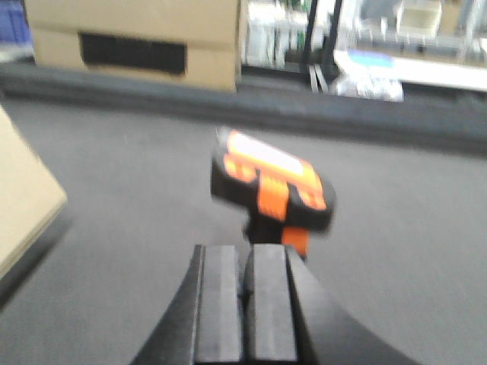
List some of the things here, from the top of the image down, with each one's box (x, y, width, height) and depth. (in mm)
- cardboard box: [26, 0, 221, 90], 823 mm
- cardboard box: [0, 107, 66, 171], 382 mm
- orange and black device: [211, 128, 124, 128], 263 mm

